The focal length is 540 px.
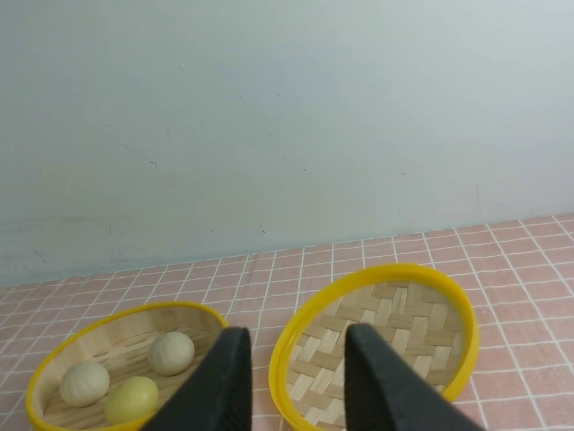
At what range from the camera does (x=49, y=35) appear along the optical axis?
0.797 meters

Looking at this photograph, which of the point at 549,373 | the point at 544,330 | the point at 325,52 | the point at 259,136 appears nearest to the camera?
the point at 549,373

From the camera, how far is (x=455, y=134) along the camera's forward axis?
2.629ft

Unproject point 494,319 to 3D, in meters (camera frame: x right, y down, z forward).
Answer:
(0.239, 0.121, 0.632)

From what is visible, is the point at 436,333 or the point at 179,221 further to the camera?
the point at 179,221

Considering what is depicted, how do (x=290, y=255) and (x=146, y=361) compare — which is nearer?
(x=146, y=361)

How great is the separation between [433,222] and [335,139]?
20.8cm

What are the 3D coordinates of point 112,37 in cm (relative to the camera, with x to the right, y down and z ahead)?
(-25.3, -25.8, 79.0)

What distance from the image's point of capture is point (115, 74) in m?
0.815

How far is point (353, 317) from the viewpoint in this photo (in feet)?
2.021

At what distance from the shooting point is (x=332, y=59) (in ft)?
2.532

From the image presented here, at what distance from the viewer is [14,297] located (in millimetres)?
953

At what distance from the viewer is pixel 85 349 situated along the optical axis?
0.660 metres

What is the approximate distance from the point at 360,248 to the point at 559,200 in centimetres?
30.3

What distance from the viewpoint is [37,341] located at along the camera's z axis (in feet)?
2.587

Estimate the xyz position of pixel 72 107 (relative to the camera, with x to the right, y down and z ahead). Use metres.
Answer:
(-0.336, -0.169, 0.846)

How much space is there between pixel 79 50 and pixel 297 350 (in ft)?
1.779

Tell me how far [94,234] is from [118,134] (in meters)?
0.200

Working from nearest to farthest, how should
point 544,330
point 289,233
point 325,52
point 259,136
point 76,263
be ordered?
point 544,330, point 325,52, point 259,136, point 289,233, point 76,263

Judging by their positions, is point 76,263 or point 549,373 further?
point 76,263

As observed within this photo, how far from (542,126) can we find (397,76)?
216 millimetres

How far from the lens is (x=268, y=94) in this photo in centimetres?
80.4

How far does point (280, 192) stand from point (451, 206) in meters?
0.268
